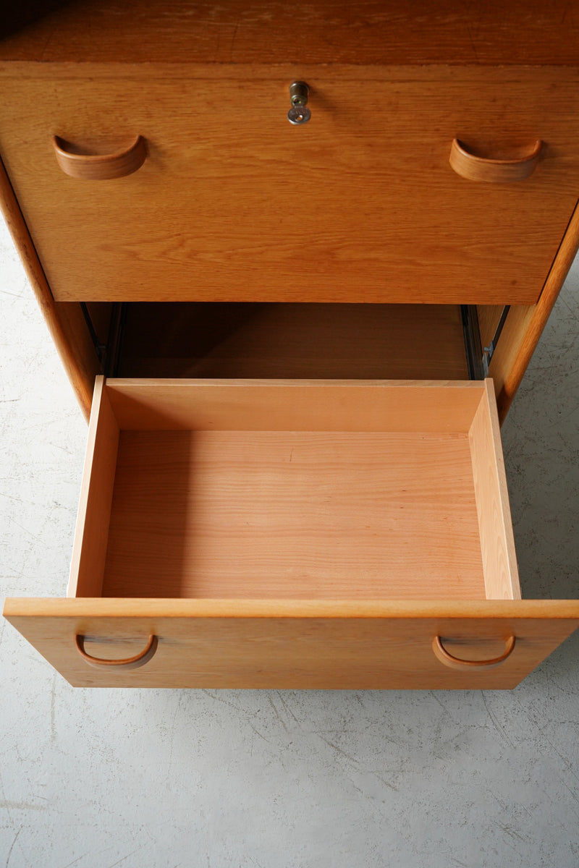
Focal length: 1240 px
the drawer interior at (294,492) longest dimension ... 0.60 m
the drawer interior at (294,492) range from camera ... 1.79 m
